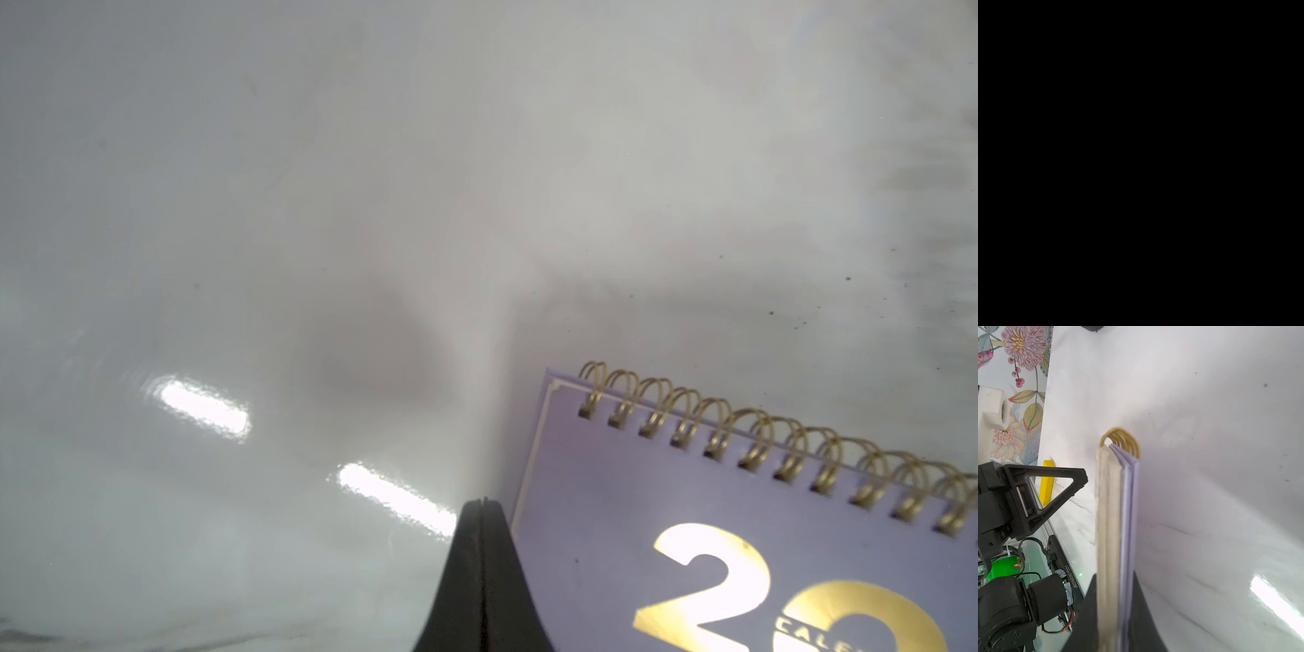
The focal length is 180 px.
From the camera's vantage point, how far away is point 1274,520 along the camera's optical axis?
11.9 centimetres

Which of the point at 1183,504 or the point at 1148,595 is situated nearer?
the point at 1183,504

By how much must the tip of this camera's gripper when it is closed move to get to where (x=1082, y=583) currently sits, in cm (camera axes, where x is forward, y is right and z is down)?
(19.4, -8.1, 9.5)

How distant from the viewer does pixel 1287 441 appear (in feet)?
0.366

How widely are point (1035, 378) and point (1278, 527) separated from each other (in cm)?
47.9

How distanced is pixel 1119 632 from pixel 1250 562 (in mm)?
97

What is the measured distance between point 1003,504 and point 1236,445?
0.172 meters

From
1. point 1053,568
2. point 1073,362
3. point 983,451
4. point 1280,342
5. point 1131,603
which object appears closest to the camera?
point 1131,603

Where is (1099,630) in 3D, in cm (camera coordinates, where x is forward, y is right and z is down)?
(6.7, -1.6, 4.8)

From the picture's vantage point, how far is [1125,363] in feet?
0.612

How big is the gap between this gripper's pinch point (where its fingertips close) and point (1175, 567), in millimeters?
80

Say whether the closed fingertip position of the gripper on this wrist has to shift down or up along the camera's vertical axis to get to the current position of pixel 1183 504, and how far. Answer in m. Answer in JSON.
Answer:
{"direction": "up", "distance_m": 0.036}

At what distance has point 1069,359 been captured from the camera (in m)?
0.261

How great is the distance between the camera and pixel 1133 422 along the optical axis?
0.607 ft

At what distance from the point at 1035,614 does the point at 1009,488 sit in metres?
0.220

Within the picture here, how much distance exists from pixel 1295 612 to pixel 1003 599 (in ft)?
0.999

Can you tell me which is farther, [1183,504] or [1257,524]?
[1183,504]

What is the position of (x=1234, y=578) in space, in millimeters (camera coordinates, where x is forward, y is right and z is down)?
(136, 60, 55)

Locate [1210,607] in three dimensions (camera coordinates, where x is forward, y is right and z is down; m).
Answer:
(0.148, 0.049, 0.081)

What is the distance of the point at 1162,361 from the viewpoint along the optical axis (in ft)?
0.516

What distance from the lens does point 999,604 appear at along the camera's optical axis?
22.2 cm

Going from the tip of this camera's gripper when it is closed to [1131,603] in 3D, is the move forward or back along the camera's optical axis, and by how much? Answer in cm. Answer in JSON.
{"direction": "back", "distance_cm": 2.3}

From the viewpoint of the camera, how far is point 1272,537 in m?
0.121

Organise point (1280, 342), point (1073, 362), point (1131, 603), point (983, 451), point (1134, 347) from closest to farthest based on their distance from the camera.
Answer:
point (1131, 603)
point (1280, 342)
point (983, 451)
point (1134, 347)
point (1073, 362)

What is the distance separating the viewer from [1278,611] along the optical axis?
0.124 meters

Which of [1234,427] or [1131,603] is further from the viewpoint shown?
[1234,427]
